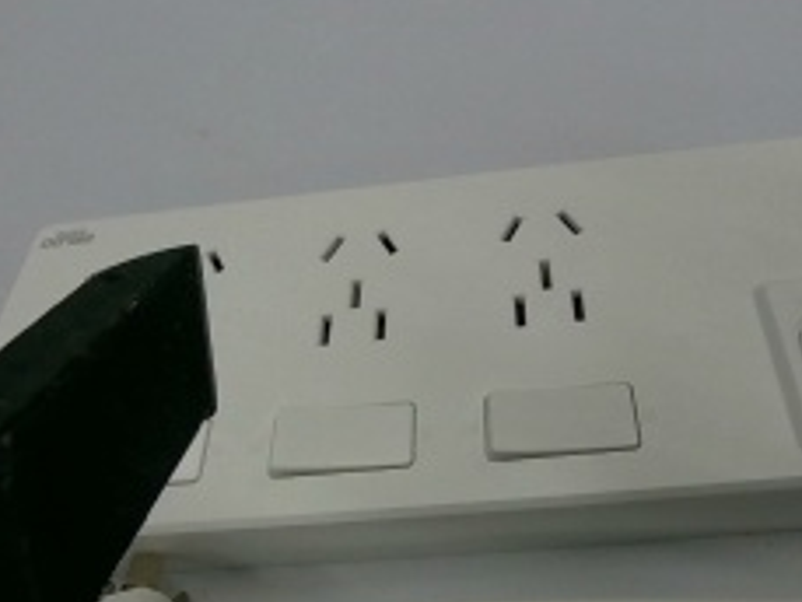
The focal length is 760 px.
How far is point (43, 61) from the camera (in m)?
0.304
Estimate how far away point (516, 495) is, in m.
0.140
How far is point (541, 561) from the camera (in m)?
0.155
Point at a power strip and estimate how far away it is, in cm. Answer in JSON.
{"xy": [474, 330], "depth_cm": 16.4}
